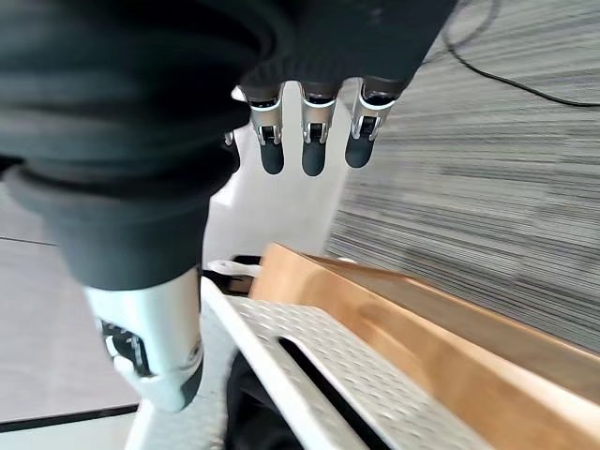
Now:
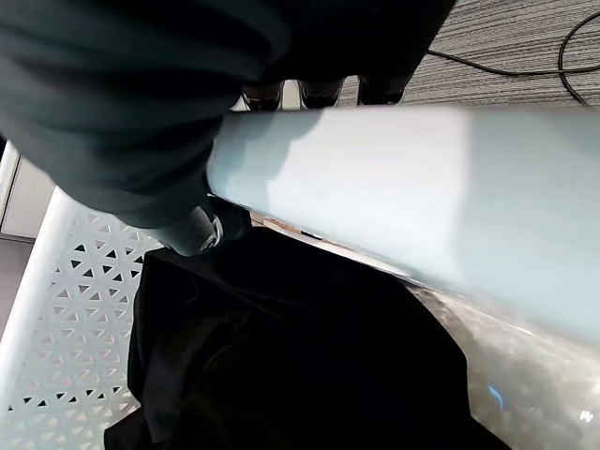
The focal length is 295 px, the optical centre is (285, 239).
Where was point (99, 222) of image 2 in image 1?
[216, 321]
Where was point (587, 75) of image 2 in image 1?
out of view
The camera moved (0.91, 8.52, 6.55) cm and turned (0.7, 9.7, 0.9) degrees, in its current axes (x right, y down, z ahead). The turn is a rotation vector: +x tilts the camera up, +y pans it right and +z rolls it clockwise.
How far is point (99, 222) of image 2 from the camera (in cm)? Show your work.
In image 1: (216, 321)
Lens distortion: small
Corrected for the turn = (216, 321) rotated by (-0.7, -9.7, -0.9) degrees = (162, 331)
Disparity in y = 331 − 222 = 109 px
Pixels from centre = 331 − 239 = 92 px
Depth = (focal length × move down − pixels from centre × move ahead) ÷ disparity = (295 × 8.52 − 92 × 6.55) ÷ 109 = (2513.4 − 602.6) ÷ 109 = 1910.8 ÷ 109 = 17.5 cm
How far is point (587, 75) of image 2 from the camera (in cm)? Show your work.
In image 1: out of view, so can't triangulate
Depth by eye ≈ 42.6 cm
